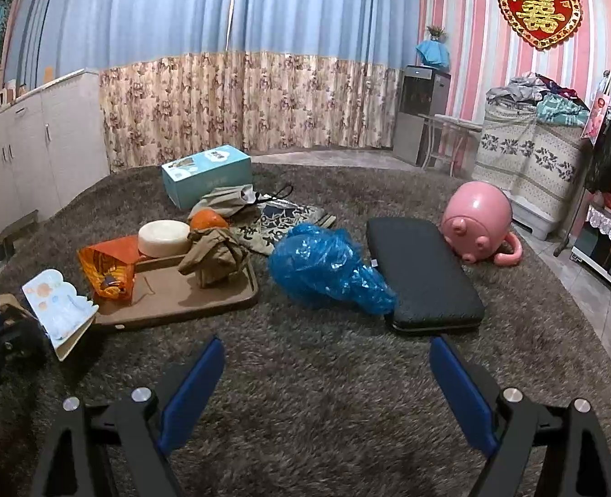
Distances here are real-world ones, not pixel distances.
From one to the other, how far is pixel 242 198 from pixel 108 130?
7.330 feet

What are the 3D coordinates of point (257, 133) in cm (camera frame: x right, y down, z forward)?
(-43.6, -101.3, 231.8)

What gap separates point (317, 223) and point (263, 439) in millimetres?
218

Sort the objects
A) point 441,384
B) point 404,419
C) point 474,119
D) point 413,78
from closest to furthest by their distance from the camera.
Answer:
point 441,384, point 404,419, point 474,119, point 413,78

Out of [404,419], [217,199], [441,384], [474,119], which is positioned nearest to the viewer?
[441,384]

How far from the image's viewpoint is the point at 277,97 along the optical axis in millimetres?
2206

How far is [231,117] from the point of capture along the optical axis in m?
2.124

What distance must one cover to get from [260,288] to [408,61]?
10.275 ft

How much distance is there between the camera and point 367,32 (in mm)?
2072

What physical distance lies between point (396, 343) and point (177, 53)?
2391 mm

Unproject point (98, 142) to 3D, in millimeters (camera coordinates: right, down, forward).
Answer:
(-1342, -691, 1343)

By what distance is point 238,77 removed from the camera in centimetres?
194.6

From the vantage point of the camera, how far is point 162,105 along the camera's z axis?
1.811 metres

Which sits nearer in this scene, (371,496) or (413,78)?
(371,496)

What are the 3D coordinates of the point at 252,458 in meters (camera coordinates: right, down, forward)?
(-0.029, 0.105, 0.110)

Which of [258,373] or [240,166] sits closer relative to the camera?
[258,373]

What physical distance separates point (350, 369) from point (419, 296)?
0.268ft

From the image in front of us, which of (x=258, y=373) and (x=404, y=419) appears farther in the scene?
(x=258, y=373)

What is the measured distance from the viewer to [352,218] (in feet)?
1.064

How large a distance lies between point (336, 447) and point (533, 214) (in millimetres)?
2029

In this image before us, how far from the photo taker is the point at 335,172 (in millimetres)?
423

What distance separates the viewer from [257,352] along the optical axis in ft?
0.559

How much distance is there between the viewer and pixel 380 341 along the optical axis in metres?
0.181
